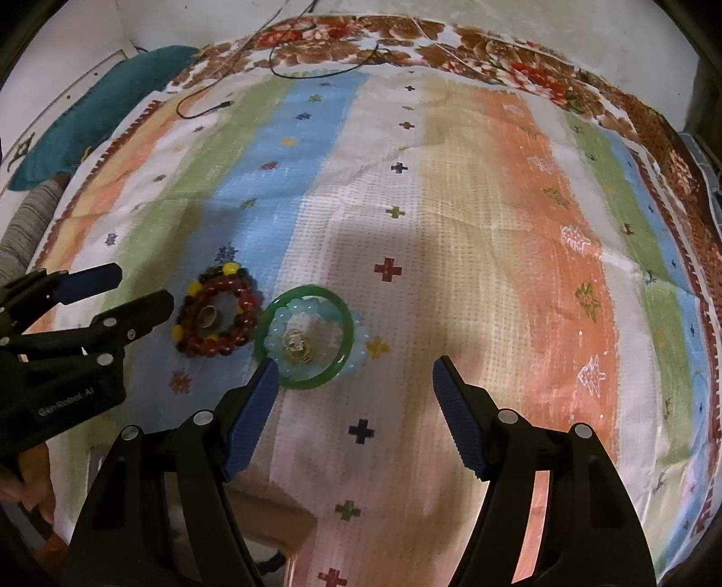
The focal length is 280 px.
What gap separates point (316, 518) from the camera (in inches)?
5.28

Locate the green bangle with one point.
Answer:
[304,336]

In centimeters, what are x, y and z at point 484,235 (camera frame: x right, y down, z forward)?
(10.7, -5.1, 21.8)

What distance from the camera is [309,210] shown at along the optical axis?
23.7 centimetres

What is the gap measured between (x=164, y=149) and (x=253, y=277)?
34.2 cm

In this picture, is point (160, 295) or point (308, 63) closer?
point (160, 295)

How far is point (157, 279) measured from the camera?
215mm

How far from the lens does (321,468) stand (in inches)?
5.89

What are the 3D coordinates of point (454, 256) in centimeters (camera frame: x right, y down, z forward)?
(7.4, -3.1, 21.0)

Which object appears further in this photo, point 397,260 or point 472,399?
point 397,260

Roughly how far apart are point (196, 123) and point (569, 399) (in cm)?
61.0

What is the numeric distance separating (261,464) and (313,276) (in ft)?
0.47

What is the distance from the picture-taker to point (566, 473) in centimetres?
5.2

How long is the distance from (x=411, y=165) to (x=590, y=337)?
238 millimetres

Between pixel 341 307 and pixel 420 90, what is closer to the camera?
pixel 341 307

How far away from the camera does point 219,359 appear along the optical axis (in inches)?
7.24

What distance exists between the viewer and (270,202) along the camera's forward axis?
245mm

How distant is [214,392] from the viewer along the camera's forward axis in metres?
0.17
